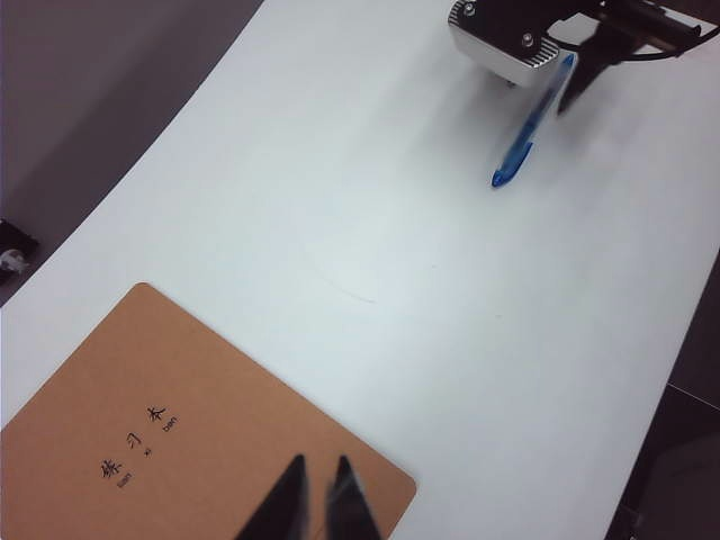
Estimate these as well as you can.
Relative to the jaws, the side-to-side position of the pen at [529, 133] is 5.3 inches to the right.
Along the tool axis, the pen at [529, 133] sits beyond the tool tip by 13.9 inches.
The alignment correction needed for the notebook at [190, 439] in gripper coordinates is 4.4 inches to the left and 7.3 inches down.
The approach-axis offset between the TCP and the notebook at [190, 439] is 7.1 inches.
